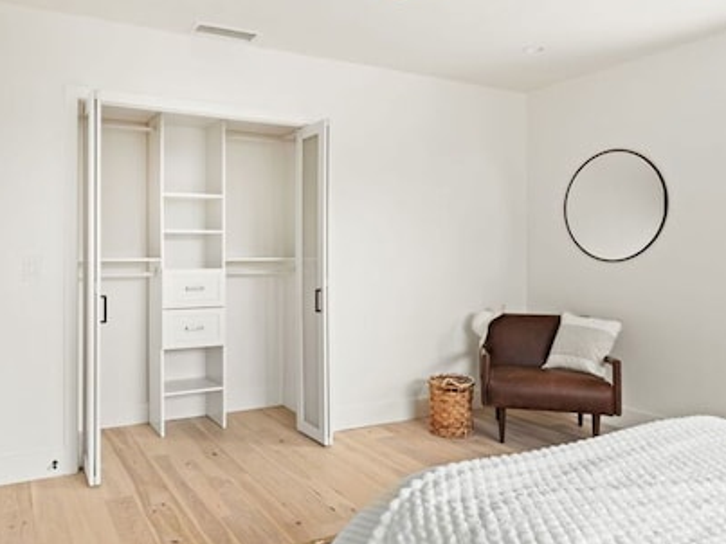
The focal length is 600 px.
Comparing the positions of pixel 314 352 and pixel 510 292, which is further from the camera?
pixel 510 292

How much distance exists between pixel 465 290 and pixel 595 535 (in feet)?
11.9

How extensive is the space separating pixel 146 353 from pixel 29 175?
4.85ft

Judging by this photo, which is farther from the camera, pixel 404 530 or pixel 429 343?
pixel 429 343

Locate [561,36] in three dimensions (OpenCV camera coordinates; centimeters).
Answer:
(120, -145, 378)

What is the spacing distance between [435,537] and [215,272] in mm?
2916

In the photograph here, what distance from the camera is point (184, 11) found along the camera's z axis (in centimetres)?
319

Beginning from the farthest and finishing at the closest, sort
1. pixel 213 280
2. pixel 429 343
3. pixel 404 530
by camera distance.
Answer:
pixel 429 343, pixel 213 280, pixel 404 530

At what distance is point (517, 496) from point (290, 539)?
4.79 feet

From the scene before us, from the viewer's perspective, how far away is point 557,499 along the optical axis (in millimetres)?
1455

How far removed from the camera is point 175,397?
13.6ft

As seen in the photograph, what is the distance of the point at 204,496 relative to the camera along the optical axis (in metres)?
3.00

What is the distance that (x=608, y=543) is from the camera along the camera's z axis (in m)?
1.25

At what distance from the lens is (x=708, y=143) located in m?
3.90

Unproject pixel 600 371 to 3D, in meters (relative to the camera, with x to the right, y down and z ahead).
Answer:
(1.52, 0.64, 4.07)

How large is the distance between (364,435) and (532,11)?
282cm

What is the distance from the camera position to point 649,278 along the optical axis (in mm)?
4242

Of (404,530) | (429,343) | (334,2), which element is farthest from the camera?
(429,343)

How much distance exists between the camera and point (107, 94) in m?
3.27

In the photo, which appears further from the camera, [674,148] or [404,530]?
[674,148]

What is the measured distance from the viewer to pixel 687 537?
131 centimetres

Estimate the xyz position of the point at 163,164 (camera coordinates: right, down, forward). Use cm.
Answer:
(-131, -70, 380)

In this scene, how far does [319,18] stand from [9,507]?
301 cm
